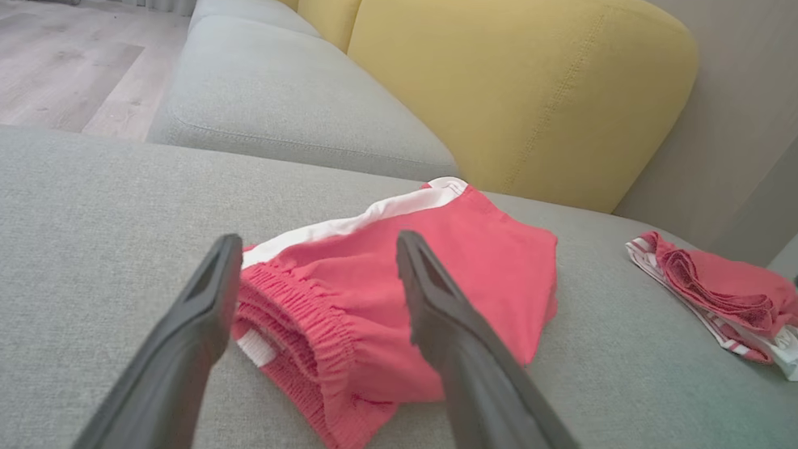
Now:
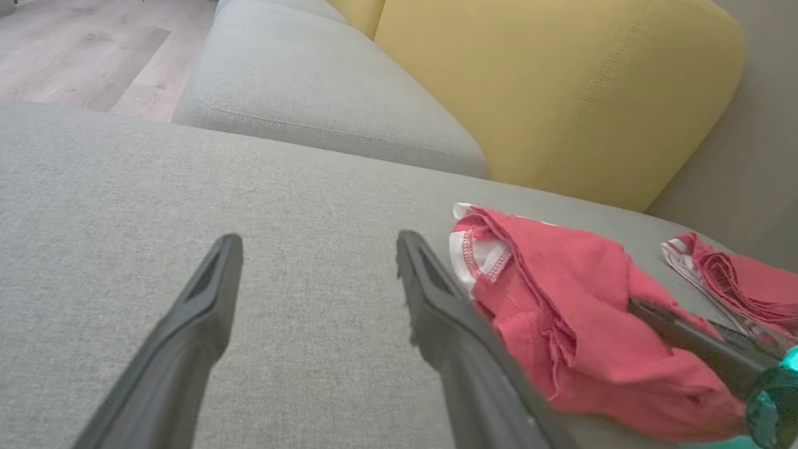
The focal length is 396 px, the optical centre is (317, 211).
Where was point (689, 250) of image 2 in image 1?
[652, 248]
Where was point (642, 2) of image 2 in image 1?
[598, 14]
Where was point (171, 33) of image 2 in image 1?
[145, 49]
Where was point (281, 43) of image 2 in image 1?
[255, 58]
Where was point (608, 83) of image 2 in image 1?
[570, 91]
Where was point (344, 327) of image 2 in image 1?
hidden
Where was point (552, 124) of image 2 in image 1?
[520, 131]
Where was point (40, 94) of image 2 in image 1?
[10, 114]
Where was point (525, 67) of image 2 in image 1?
[492, 77]
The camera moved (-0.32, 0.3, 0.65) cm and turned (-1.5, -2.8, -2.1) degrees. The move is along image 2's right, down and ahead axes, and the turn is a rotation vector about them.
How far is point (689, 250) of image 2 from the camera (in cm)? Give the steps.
Match in image 1: (652, 248)
Lens distortion: too large to triangulate
Depth by eye ≈ 41.1 cm
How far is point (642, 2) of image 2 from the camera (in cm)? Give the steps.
Match in image 1: (598, 14)
Lens distortion: too large to triangulate
Depth by eye ≈ 56.7 cm
